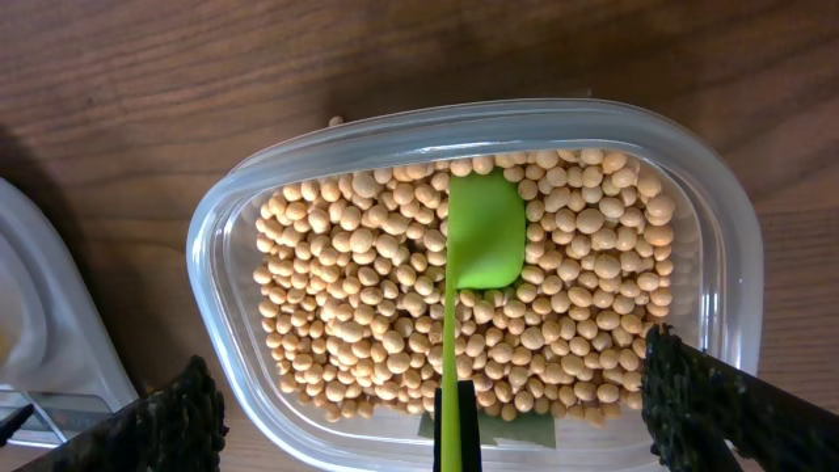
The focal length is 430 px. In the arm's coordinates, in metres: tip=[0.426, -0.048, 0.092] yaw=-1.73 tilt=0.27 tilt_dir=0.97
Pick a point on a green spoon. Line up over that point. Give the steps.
Green spoon: at (485, 260)
Where the gripper would land: (453, 293)
Offset right in the picture ~ 0.011 m
Offset up in the picture ~ 0.014 m
Picture right, in the arm's axes = (cos(yaw), sin(yaw)) = (cos(-1.73), sin(-1.73)) = (-0.159, -0.987)
Picture up, in the arm's axes = (-sin(yaw), cos(yaw)) = (0.987, -0.159)
Move = offset right * picture right + offset up * picture up = 0.011 * (-0.159, -0.987) + 0.014 * (0.987, -0.159) = (0.012, -0.013) m
Goal = tip + move = (0.426, -0.048) + (0.012, -0.013) = (0.438, -0.061) m
Length of the move = sqrt(0.012**2 + (-0.013)**2) = 0.018 m
Already lined up (within 0.02 m)? 0.018 < 0.02, so yes
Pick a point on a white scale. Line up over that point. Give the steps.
White scale: at (62, 374)
Where the gripper would land: (453, 293)
Offset right in the picture ~ -0.251 m
Offset up in the picture ~ -0.106 m
Picture right, in the arm's axes = (cos(yaw), sin(yaw)) = (cos(-1.73), sin(-1.73)) = (-0.159, -0.987)
Picture up, in the arm's axes = (-sin(yaw), cos(yaw)) = (0.987, -0.159)
Move = offset right * picture right + offset up * picture up = -0.251 * (-0.159, -0.987) + (-0.106) * (0.987, -0.159) = (-0.065, 0.265) m
Goal = tip + move = (0.426, -0.048) + (-0.065, 0.265) = (0.361, 0.217) m
Length of the move = sqrt((-0.065)**2 + 0.265**2) = 0.273 m
Already lined up (within 0.02 m)? 0.273 >= 0.02, so no
